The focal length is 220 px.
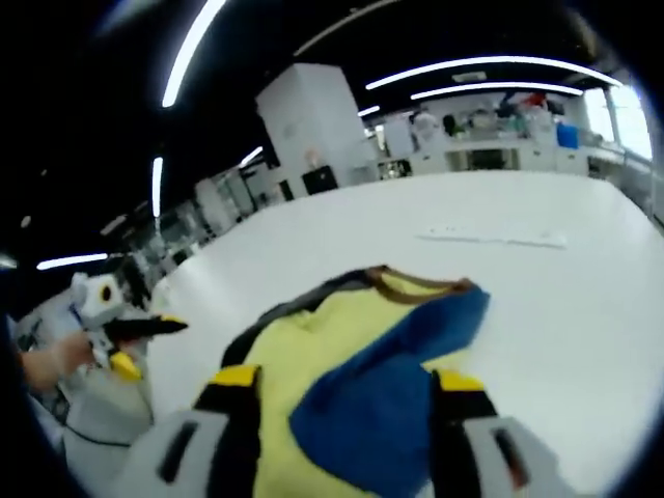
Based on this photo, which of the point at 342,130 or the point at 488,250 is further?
the point at 342,130

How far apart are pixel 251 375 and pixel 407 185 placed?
0.889m

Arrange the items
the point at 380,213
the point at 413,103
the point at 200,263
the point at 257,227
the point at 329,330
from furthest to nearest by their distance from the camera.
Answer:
the point at 413,103
the point at 257,227
the point at 200,263
the point at 380,213
the point at 329,330

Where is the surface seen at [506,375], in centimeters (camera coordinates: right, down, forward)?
(14.7, 9.6, 13.6)

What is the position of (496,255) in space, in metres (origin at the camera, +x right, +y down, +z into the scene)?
(0.238, -0.019, 0.276)

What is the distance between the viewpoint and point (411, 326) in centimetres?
18.2

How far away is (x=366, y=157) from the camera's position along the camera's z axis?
2.364m

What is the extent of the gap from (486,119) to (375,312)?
224.48 inches

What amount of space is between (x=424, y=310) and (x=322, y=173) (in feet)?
8.407

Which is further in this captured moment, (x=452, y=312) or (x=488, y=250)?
(x=488, y=250)

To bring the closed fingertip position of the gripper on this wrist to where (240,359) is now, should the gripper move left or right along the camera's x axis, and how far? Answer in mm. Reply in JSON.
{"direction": "left", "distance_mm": 144}

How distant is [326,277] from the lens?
39.7cm

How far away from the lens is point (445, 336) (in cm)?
18.1

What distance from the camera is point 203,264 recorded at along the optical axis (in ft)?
3.021

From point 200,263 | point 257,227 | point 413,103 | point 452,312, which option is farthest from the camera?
point 413,103

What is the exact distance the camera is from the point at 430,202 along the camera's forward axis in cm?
56.0

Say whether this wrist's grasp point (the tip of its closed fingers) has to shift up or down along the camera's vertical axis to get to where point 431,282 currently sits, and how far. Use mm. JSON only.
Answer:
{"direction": "up", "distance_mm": 36}

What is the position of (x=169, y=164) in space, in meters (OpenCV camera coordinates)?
(-3.740, -2.254, 3.212)

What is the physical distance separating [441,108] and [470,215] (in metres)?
6.260

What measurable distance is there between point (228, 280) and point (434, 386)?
0.617 m

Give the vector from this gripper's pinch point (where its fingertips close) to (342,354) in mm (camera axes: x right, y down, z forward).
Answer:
(-10, 39, 99)

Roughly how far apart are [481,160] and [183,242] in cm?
648.4

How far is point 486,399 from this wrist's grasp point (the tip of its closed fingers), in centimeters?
8.0

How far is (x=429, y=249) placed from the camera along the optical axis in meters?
0.359

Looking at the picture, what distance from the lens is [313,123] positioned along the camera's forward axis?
90.88 inches

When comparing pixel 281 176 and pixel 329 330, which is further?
pixel 281 176

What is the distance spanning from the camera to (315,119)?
226.4cm
